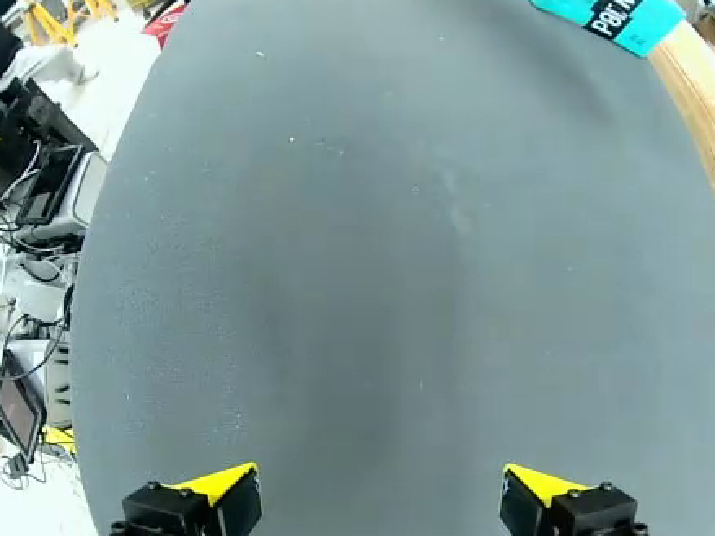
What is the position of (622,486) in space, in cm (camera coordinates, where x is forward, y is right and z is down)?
(17.0, 21.6, 16.2)

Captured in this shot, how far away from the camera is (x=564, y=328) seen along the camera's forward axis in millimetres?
203

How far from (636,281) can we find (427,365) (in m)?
0.202

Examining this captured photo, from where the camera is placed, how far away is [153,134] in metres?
0.233

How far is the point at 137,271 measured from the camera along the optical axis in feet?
0.655

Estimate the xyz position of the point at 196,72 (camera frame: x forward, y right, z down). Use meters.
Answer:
(0.254, -0.146, -0.188)

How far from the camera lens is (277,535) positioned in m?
0.157

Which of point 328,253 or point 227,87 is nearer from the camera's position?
point 328,253

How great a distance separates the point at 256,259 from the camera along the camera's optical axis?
0.671ft

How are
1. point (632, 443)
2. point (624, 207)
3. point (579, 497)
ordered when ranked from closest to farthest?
point (579, 497), point (632, 443), point (624, 207)

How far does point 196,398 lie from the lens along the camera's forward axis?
7.04 inches

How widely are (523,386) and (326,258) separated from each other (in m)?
0.148

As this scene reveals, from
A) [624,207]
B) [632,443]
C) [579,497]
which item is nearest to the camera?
[579,497]

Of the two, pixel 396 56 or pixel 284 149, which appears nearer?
pixel 284 149

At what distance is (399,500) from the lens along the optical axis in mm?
167

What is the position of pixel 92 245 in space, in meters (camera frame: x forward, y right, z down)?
(0.205, -0.202, -0.030)

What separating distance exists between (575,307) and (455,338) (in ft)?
0.324

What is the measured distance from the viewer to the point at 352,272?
0.205 m

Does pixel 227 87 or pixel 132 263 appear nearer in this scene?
pixel 132 263

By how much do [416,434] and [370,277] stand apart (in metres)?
0.097

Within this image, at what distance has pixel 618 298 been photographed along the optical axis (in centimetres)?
21.3

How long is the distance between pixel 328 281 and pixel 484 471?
0.153 meters

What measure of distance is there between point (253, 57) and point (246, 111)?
0.241 feet
